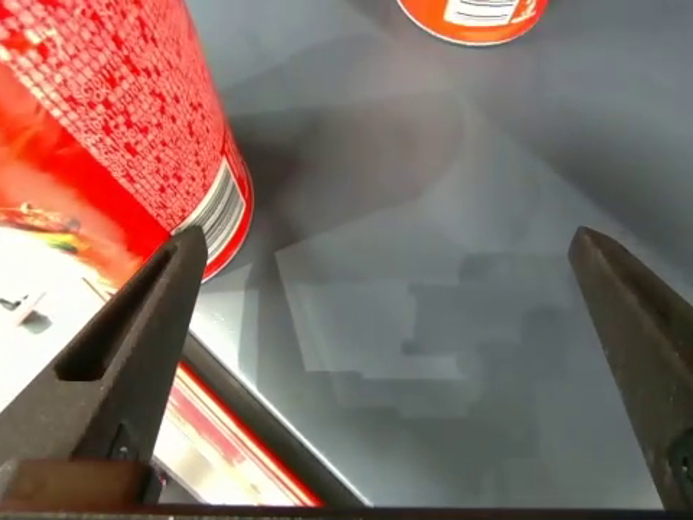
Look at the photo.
Pick the farther one: the spot at x=386, y=328 or the spot at x=690, y=191.
(A) the spot at x=386, y=328
(B) the spot at x=690, y=191

(B) the spot at x=690, y=191

Estimate the camera's range to the spot at x=314, y=397.
(A) 15 cm
(B) 7 cm

(A) 15 cm

For this image, determine the depth of the spot at x=15, y=475.
(A) 13 cm
(B) 6 cm

(B) 6 cm

For my depth test, please say which of the spot at x=224, y=210 and the spot at x=487, y=64 is the farther object.
(A) the spot at x=224, y=210
(B) the spot at x=487, y=64

(B) the spot at x=487, y=64

Checking: how far is the spot at x=224, y=210 from the spot at x=314, y=397?
(A) 7 cm
(B) 5 cm

(A) 7 cm

What's the z-distance of the spot at x=474, y=373 from the camera?
(A) 10 cm
(B) 27 cm
(C) 16 cm
(D) 44 cm

(C) 16 cm

